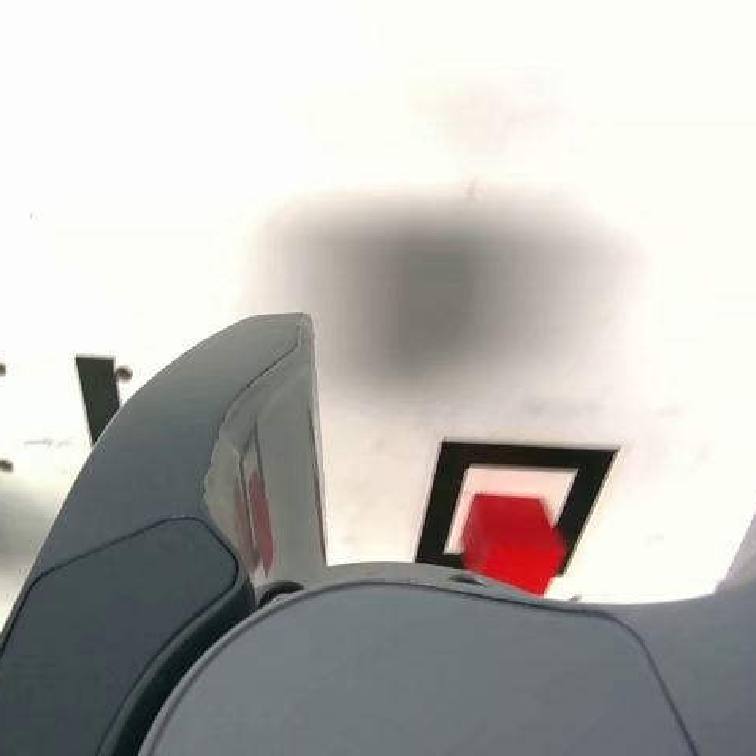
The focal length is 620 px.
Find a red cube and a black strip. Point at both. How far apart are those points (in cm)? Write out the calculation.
Red cube: pixel (515, 549), depth ≈ 32.2 cm
Black strip: pixel (95, 371), depth ≈ 31.2 cm
Difference across the image ≈ 23.5 cm
Depth difference = 32.2 - 31.2 = 1.0 cm
Straight-line distance = sqrt(difference across the image^2 + depth difference^2) = sqrt(23.5^2 + 1.0^2) = 23.5 cm
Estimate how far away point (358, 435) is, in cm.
33.1
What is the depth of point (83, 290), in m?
0.287
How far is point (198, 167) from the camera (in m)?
0.255
